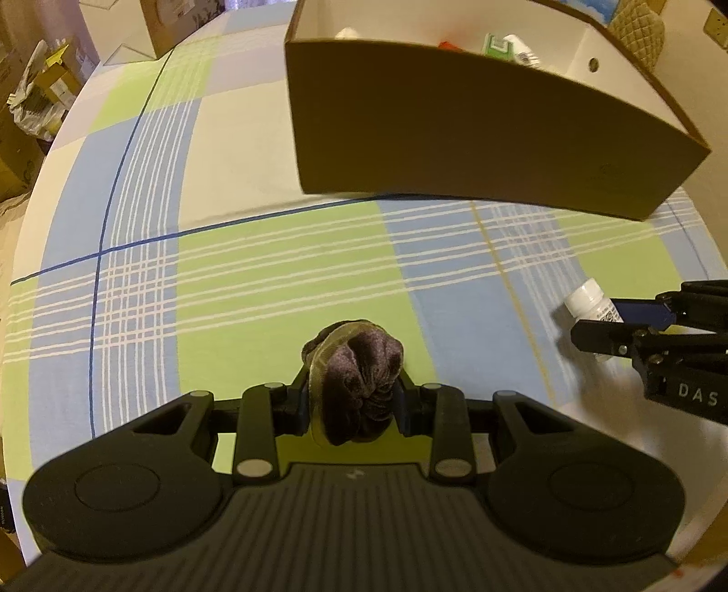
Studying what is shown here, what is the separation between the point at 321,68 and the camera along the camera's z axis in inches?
5.56

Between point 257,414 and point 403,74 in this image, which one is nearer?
point 257,414

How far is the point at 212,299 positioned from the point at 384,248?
0.116 metres

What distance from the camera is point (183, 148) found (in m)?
0.253

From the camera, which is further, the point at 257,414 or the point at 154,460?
the point at 257,414

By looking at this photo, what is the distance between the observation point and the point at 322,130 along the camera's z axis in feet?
0.589

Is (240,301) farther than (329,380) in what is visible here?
Yes

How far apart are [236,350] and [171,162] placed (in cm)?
17.8

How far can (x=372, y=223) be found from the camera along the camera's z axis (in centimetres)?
23.0

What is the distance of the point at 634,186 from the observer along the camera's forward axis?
8.04 inches

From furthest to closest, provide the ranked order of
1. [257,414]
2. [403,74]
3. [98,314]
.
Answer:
[98,314] → [403,74] → [257,414]

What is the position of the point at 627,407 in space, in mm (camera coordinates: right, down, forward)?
(197, 85, 176)

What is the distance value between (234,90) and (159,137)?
0.090m

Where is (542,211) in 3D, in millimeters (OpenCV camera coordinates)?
(154, -64, 244)

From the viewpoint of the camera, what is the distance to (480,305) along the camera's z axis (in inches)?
8.16

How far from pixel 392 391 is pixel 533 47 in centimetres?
44.5

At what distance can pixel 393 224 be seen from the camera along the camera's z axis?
23.1 cm

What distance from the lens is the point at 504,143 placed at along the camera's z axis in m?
0.185

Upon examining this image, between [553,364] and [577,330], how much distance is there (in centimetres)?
4.1

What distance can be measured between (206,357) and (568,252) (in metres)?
0.269

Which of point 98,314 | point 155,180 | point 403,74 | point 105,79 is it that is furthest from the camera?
point 105,79

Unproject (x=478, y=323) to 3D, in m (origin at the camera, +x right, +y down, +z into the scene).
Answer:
(0.077, 0.021, 0.202)

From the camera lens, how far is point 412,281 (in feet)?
0.698
